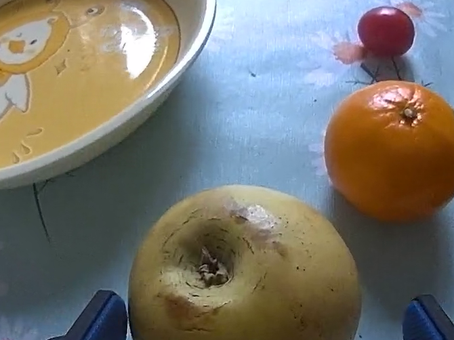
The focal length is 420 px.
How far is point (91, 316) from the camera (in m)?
0.092
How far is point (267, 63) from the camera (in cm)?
22.0
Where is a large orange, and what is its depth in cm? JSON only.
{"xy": [396, 140], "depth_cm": 14.1}
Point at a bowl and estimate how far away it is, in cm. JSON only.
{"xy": [45, 61], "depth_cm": 20.4}
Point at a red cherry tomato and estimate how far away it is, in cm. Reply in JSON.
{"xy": [384, 30], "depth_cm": 21.5}
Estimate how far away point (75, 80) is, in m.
0.197
